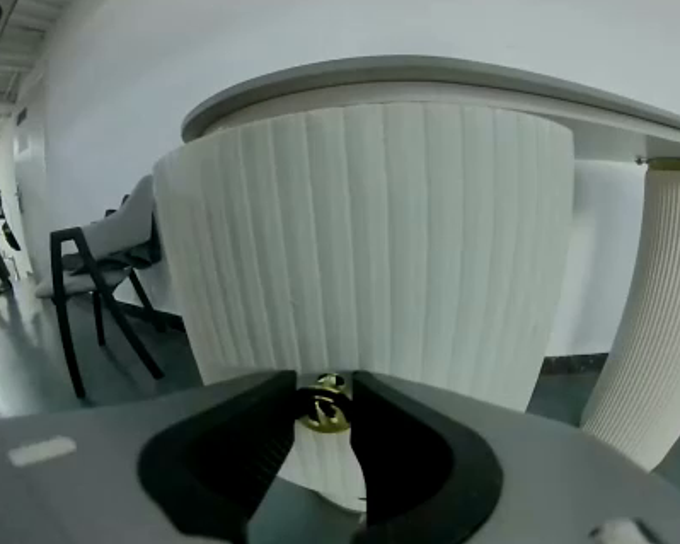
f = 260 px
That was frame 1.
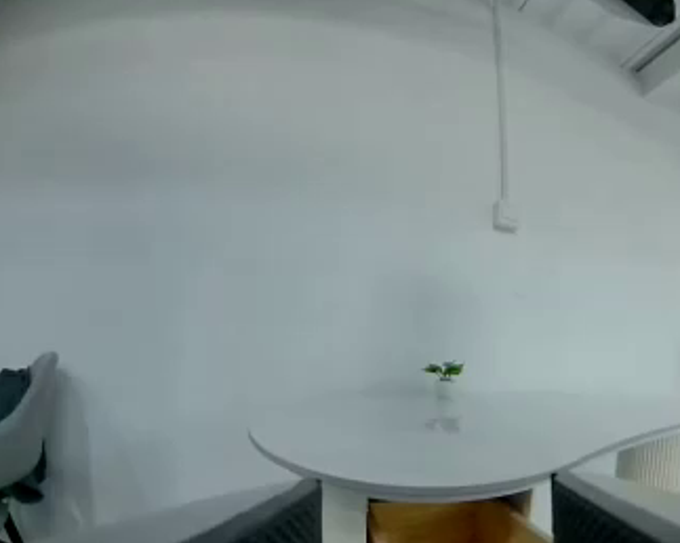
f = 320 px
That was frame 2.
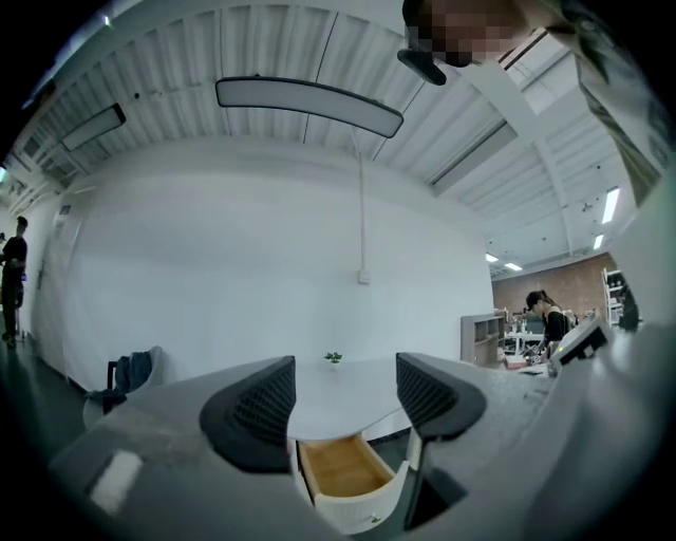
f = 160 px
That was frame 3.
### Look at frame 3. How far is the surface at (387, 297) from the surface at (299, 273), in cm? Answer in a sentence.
That's roughly 63.5 cm.

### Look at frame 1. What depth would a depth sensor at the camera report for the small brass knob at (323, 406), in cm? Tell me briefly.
Estimated at 10.0 cm.

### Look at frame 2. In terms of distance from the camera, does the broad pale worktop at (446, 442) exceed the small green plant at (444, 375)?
no

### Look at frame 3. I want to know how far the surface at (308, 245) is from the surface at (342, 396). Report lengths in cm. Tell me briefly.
Looks like 94.5 cm.

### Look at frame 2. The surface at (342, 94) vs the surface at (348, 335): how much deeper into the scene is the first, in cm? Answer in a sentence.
My estimate is 18.1 cm.

